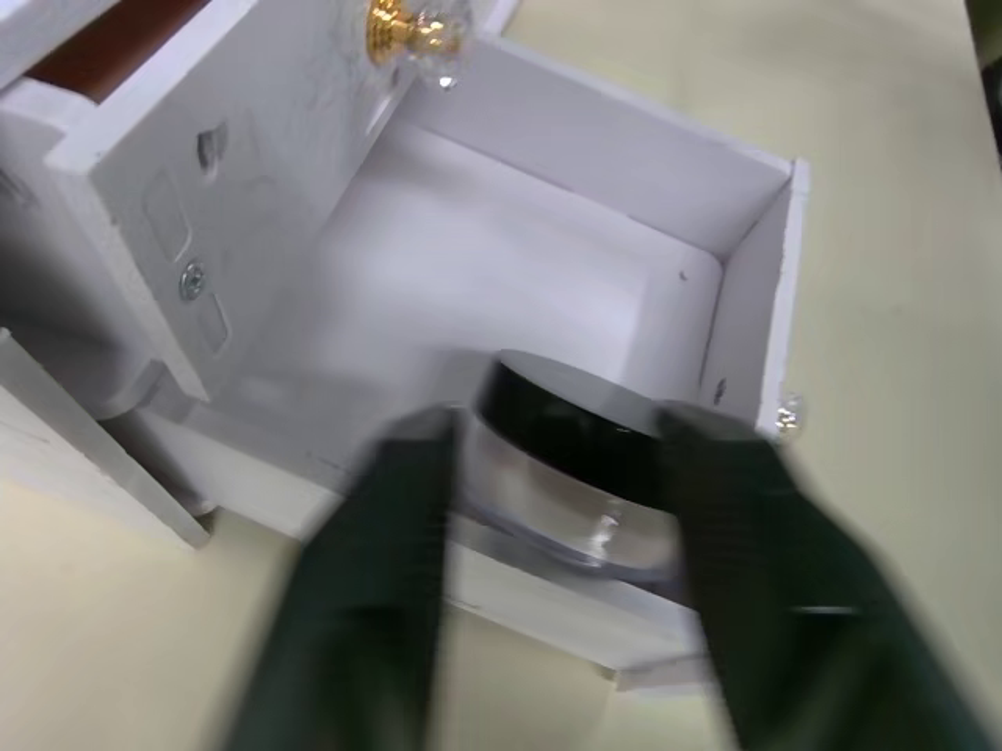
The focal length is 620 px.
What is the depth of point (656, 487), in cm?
9.5
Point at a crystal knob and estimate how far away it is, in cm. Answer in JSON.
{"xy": [432, 35], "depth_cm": 11.5}
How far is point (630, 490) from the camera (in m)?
0.097
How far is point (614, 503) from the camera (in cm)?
9.8
